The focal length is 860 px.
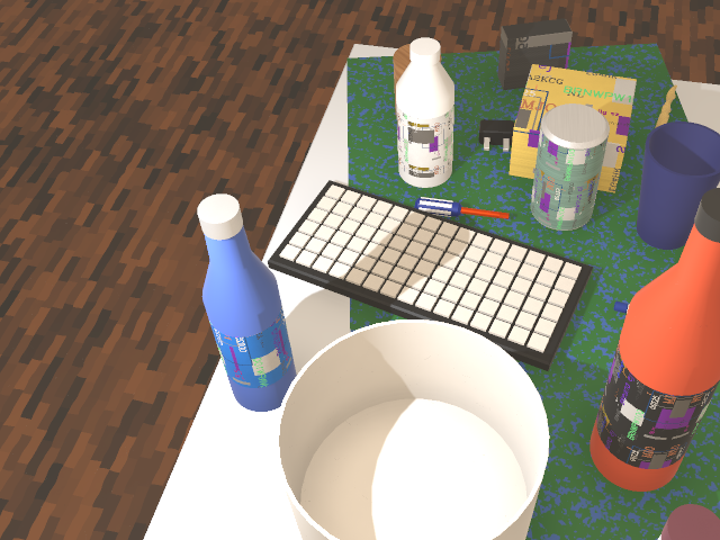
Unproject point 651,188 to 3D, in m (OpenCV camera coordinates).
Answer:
(0.282, -0.079, 0.820)

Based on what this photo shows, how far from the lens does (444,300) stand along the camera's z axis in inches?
32.54

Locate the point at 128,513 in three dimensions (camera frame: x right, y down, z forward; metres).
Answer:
(-0.456, 0.481, 1.728)

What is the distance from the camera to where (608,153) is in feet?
2.923

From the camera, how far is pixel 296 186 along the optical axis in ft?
3.168

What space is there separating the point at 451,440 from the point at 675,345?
0.244 m

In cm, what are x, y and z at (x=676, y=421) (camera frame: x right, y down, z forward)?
(23.1, 11.1, 61.8)

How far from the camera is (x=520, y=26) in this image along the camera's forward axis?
1.012 m

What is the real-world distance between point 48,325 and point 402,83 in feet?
4.716

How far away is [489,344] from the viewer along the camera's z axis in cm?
67.2

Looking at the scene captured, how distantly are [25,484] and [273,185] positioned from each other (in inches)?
37.60

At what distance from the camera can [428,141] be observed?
0.900 metres

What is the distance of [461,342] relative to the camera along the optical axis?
694 millimetres

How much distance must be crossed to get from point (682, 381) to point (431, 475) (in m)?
0.237

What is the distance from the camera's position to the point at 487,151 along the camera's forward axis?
0.984 m

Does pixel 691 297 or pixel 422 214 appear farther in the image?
pixel 422 214

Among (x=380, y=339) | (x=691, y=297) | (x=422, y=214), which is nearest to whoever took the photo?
(x=691, y=297)

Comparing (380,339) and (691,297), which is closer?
(691,297)

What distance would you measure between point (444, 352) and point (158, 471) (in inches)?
48.14

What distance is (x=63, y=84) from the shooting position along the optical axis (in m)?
2.640

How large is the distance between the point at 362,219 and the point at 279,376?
0.732 ft

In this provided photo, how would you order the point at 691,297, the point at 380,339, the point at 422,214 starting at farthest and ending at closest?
the point at 422,214 → the point at 380,339 → the point at 691,297
